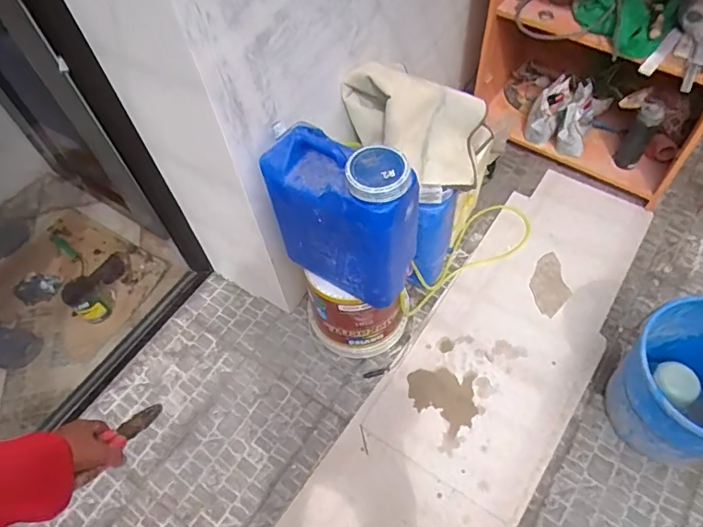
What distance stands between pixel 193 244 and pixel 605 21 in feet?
4.613

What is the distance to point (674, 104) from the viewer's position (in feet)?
5.400

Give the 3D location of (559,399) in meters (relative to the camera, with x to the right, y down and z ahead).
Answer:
(0.595, 0.391, 1.477)

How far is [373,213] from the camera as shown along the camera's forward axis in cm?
97.4

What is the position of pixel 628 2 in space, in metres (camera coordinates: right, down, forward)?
(0.744, -0.703, 1.386)

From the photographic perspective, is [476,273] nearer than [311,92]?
No

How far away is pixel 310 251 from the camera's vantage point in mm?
1200

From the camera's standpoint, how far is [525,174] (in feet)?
6.685

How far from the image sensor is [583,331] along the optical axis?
1.582 m

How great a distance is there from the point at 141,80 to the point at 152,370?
3.174 ft

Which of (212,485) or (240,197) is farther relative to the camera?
(212,485)

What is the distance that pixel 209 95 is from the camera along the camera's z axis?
37.36 inches

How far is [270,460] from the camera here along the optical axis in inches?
56.68

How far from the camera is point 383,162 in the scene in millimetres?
972

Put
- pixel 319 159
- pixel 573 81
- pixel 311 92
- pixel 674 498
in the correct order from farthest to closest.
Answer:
pixel 573 81, pixel 674 498, pixel 311 92, pixel 319 159

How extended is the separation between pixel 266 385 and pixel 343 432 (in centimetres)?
27.6

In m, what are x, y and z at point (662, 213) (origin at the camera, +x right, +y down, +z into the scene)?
(1.119, -0.181, 1.856)

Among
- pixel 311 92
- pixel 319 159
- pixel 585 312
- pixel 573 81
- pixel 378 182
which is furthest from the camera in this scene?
pixel 573 81

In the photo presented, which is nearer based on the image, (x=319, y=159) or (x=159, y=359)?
(x=319, y=159)

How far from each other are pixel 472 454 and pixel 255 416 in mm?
625

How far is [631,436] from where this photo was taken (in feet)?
4.389

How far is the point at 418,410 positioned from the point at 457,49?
4.354ft

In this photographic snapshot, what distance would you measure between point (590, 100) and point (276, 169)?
132.5 cm
